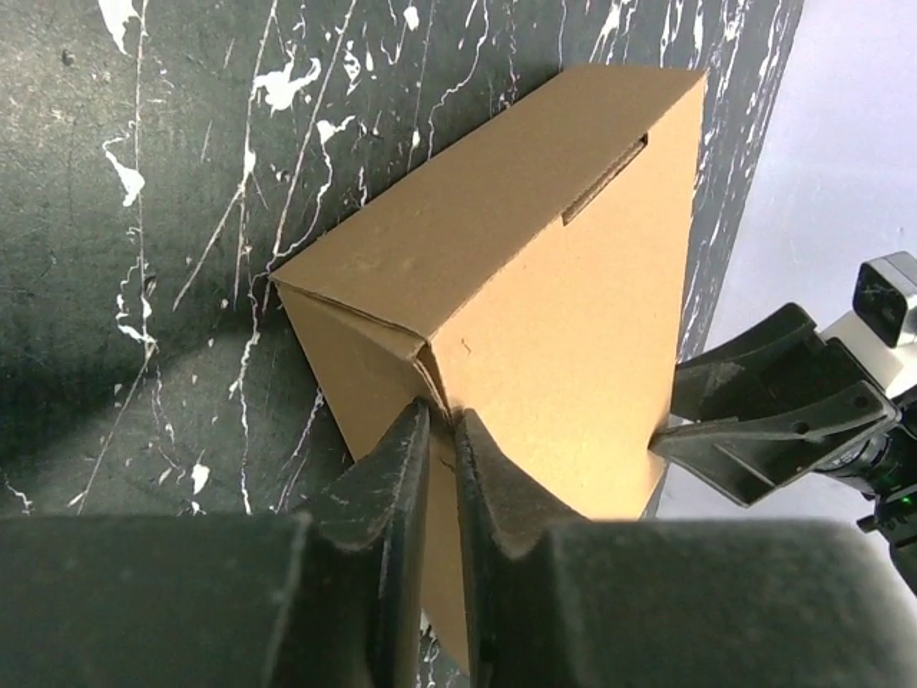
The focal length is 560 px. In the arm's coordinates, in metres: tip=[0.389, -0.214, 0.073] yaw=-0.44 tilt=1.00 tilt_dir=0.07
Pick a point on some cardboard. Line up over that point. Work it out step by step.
Cardboard: pixel (505, 285)
Where the gripper would land: (360, 385)
Error right in the picture: about 0.022 m
Error up in the picture: about 0.031 m
Picture right, in the arm's axes = (cos(yaw), sin(yaw)) = (cos(-0.44), sin(-0.44)) = (0.905, -0.426)
Picture up, in the arm's axes = (-sin(yaw), cos(yaw)) = (0.426, 0.905)
Move = error right * picture right + error up * picture up = 0.022 * (0.905, -0.426) + 0.031 * (0.426, 0.905) = (0.033, 0.019) m
Target = tip + move = (0.389, -0.214) + (0.033, 0.019) = (0.422, -0.195) m
Distance to move = sqrt(0.033^2 + 0.019^2) = 0.038 m
Lined up already (within 0.02 m)? 0.038 >= 0.02, so no
